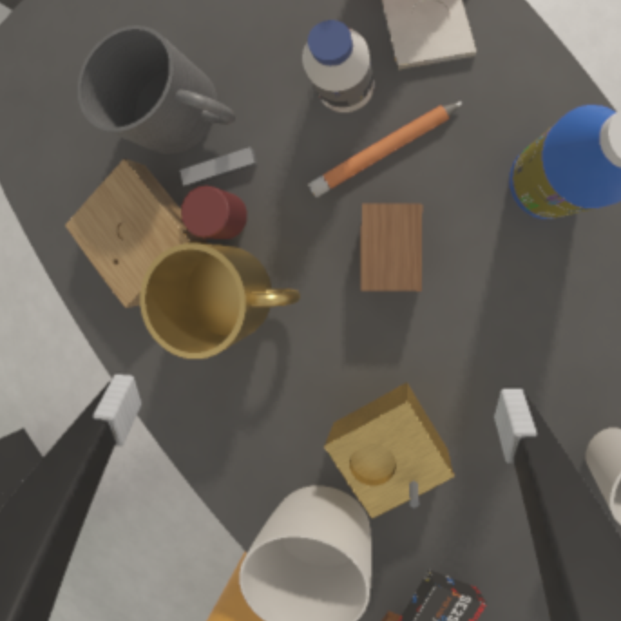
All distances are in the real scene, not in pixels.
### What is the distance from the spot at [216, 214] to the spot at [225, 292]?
7.9 centimetres

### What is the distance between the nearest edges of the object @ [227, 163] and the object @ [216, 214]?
1.5 centimetres

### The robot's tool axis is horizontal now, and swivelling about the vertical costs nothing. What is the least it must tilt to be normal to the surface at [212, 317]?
89°

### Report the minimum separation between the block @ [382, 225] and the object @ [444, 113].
2.8 centimetres

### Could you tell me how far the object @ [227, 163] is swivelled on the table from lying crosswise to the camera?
15°

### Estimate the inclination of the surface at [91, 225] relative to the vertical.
90°

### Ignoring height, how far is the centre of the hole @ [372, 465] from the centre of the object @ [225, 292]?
17.9 centimetres

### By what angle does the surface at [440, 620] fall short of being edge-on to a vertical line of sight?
77°

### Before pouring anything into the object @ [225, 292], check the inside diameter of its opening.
7.4 centimetres

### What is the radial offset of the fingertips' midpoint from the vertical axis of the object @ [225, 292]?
12.6 centimetres

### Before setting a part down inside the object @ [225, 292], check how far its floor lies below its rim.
7.9 centimetres

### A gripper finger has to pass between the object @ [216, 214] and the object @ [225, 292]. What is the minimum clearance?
0.5 centimetres

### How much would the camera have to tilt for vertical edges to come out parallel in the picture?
78°

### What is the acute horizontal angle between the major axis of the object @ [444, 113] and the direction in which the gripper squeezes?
32°

